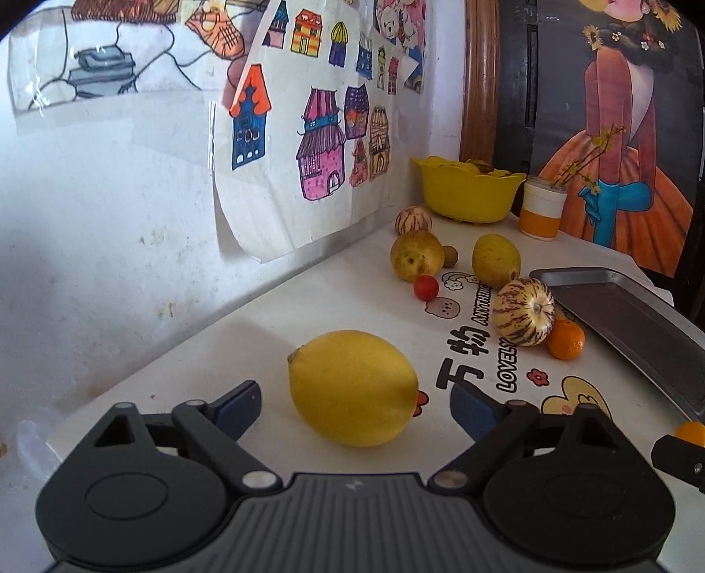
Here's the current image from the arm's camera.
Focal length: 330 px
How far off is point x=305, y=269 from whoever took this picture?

approximately 321 millimetres

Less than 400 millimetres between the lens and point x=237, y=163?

yes

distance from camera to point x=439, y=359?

approximately 220 millimetres

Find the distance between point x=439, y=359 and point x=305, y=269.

approximately 165 millimetres

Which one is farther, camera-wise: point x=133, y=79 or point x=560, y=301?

point x=560, y=301

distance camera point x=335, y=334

approximately 146 millimetres

